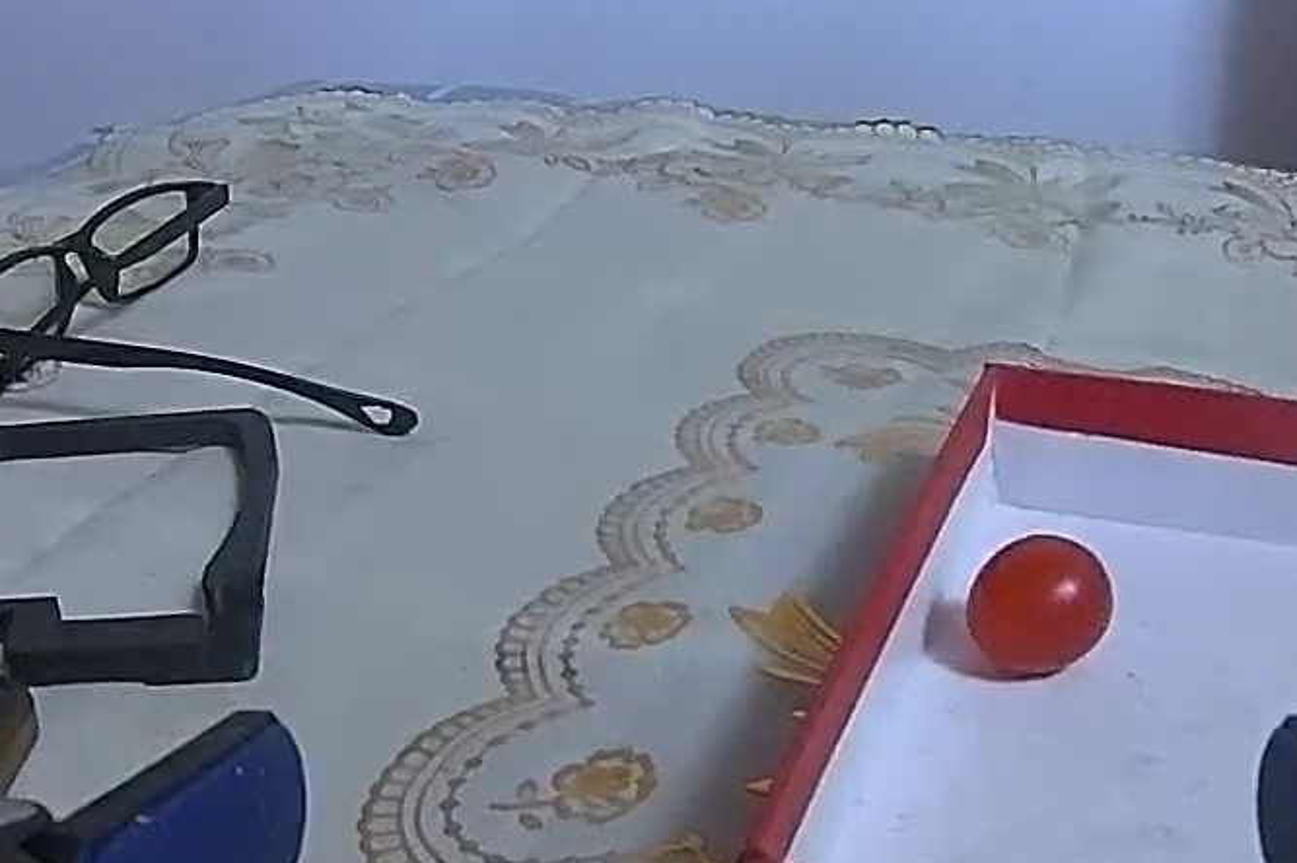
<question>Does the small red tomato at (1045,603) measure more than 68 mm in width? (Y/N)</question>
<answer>N</answer>
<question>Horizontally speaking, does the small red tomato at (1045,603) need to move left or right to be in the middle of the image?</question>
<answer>Left</answer>
